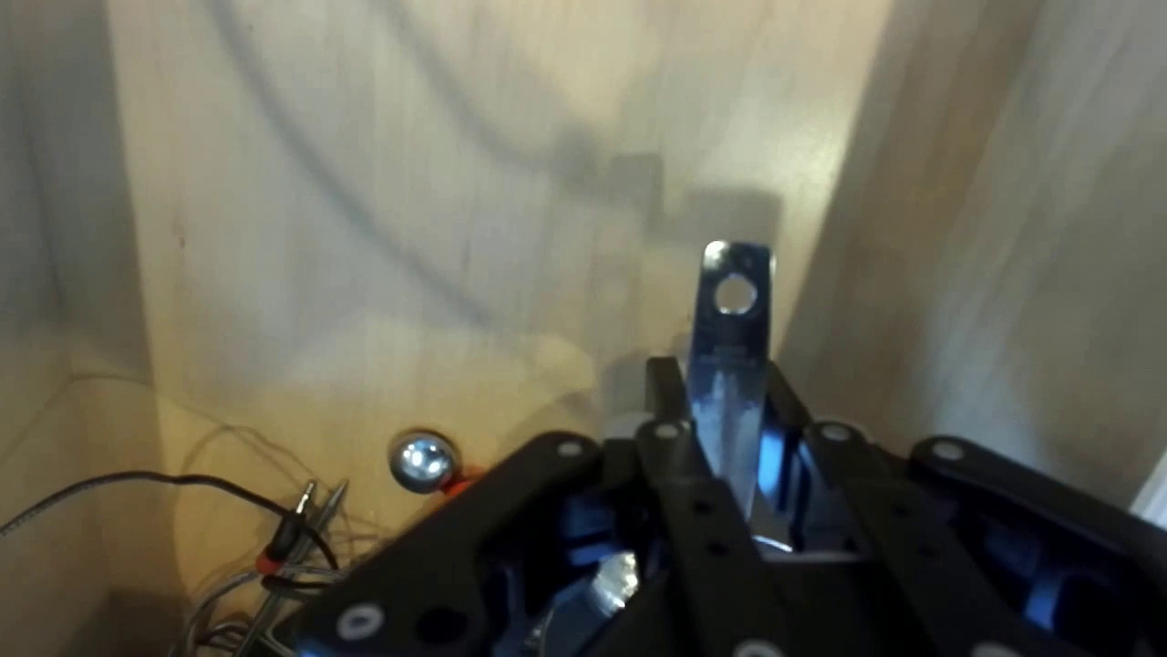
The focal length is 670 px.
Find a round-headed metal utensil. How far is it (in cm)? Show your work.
Pixel: (424, 460)
Endpoints: (403, 434), (442, 487)
Span in the image = sqrt((442 - 403)^2 + (487 - 434)^2) = 66 px
True span: about 2.2 cm
Distance = focal length * true span / span in the image = 670 * 2.2 / 66 = 22.3 cm
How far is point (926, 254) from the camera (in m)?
0.19
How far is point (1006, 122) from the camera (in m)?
0.16
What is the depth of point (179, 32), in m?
0.16
